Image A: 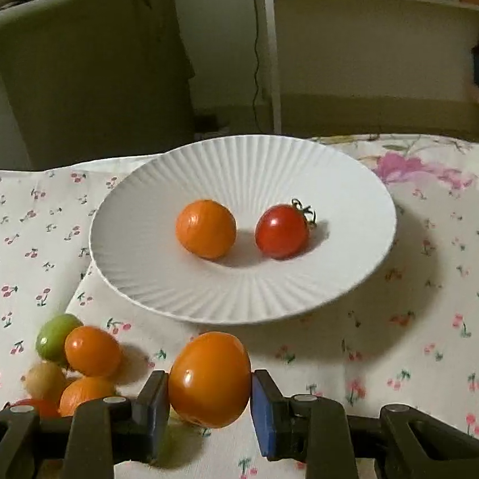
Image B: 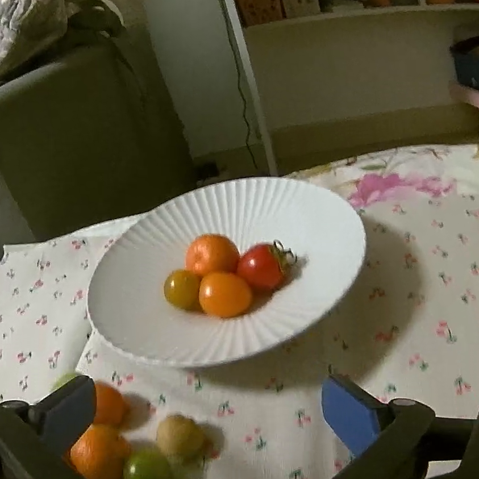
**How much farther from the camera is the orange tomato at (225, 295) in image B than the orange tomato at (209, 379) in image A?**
157 mm

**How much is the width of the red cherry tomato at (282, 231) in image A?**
Around 37 mm

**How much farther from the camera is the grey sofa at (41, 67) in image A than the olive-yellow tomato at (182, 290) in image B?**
116 mm

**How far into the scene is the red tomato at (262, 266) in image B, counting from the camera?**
Around 297 mm

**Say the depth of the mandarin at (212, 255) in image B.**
Around 313 mm

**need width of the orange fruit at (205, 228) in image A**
Around 43 mm

